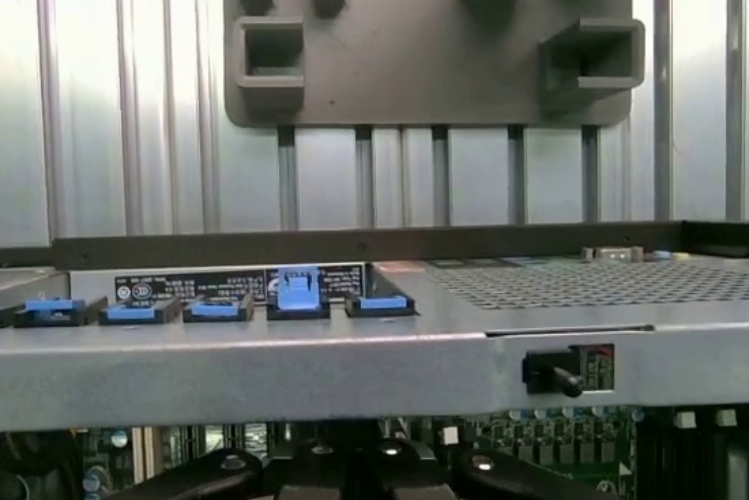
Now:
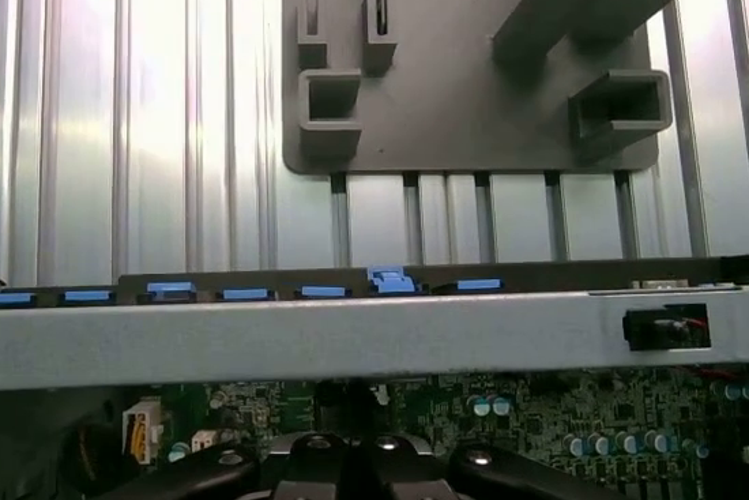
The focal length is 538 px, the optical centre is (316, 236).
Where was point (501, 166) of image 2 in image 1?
[461, 121]
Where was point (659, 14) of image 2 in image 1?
out of view
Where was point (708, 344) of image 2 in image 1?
[611, 386]
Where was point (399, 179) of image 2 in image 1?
[351, 132]
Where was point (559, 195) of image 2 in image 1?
[521, 150]
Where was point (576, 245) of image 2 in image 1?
[536, 203]
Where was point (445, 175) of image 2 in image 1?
[401, 128]
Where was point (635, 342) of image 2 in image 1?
[533, 385]
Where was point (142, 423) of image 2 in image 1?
hidden
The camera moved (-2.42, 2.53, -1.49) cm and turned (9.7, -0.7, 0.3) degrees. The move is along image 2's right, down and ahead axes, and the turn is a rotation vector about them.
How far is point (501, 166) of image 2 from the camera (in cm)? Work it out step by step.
Match in image 1: (461, 121)
Lens distortion: small
Corrected for the turn = (461, 121) rotated by (-9.7, 0.7, -0.3) degrees = (465, 213)
Disparity in y = 213 − 166 = 47 px
Pixels from centre = 213 − 236 = -23 px
Depth = (focal length × move down − pixels from centre × move ahead) / disparity = (538 × 2.53 − (-23) × (-1.49)) / 47 = (1361.14 − 34.27) / 47 = 1326.87 / 47 = 28.2 cm
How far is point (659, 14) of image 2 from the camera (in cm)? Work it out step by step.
Match in image 1: out of view, so can't triangulate
Depth ≈ 31.1 cm
